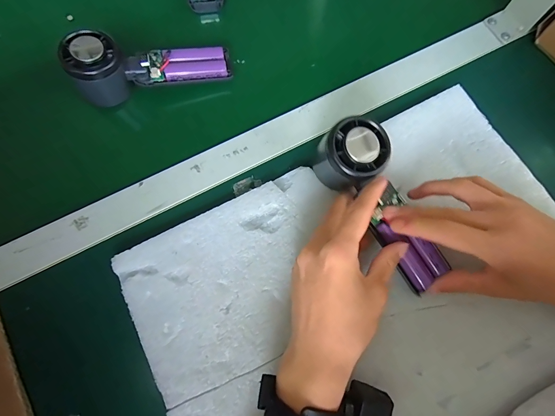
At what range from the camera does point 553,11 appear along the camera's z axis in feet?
1.09

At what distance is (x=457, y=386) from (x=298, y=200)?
0.682 ft

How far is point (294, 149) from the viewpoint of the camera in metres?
0.33

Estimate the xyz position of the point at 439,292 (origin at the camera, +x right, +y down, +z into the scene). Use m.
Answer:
(0.142, 0.075, 0.268)

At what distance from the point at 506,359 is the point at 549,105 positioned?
286mm

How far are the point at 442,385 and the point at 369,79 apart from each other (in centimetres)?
31.4

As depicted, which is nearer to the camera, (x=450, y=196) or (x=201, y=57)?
(x=450, y=196)

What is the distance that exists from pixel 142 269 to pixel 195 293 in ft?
0.18

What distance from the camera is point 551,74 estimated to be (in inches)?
13.99

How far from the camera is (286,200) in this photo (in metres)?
0.30

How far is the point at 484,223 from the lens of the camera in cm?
22.7

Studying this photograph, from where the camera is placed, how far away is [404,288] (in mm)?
276

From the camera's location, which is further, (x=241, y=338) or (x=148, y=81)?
(x=148, y=81)

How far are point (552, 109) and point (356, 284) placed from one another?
333mm

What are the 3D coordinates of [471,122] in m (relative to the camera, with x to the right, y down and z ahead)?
(0.204, -0.091, 0.321)

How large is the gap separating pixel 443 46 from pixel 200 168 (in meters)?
0.33

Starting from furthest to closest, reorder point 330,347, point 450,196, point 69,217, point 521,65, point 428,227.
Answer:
point 521,65, point 69,217, point 450,196, point 428,227, point 330,347

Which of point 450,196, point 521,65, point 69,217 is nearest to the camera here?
point 450,196

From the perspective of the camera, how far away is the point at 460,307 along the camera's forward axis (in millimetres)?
266

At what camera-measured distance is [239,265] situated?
281 mm

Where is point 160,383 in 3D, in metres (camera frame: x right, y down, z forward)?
(-0.098, 0.147, 0.255)

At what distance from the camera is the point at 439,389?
0.25 m

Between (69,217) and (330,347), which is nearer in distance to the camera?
(330,347)
